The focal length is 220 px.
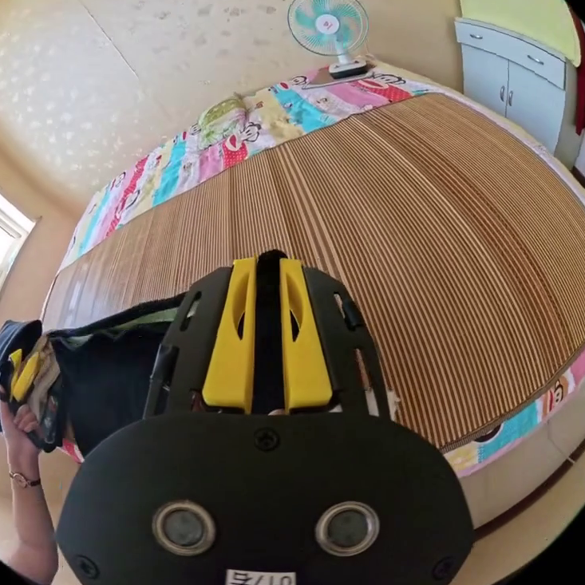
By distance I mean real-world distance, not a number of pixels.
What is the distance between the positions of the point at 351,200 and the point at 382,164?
133 mm

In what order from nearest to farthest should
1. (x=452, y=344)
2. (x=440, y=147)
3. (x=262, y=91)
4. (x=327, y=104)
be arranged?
(x=452, y=344) → (x=440, y=147) → (x=327, y=104) → (x=262, y=91)

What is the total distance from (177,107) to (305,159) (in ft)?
3.645

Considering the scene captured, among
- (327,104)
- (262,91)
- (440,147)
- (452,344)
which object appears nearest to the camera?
(452,344)

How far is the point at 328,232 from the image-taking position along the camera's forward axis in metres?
0.402

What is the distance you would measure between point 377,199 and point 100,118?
5.512 feet

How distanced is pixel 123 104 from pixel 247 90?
31.25 inches

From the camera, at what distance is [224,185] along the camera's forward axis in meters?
0.596

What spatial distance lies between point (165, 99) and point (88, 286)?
1.161m

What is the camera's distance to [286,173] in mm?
525

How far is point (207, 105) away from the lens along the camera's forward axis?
3.196 feet

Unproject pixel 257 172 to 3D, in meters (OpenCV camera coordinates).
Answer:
(-0.095, -0.340, 0.571)

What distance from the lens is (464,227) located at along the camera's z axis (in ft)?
1.024

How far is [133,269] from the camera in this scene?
55.8 cm

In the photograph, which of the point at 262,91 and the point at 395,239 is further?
the point at 262,91

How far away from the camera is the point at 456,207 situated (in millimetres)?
330

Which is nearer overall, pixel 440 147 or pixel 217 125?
pixel 440 147

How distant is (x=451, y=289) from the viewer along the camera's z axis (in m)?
0.286

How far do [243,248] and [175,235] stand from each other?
0.868 feet

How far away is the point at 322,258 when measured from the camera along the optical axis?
380 mm

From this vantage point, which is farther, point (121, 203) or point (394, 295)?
point (121, 203)

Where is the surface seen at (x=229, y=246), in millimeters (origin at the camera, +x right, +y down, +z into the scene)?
(-138, -100, 466)

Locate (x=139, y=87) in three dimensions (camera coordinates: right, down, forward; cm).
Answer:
(-86.8, -118.2, 73.4)
